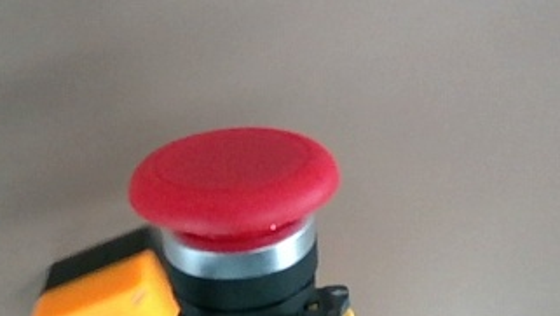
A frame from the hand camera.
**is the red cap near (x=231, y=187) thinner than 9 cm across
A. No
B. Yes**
B

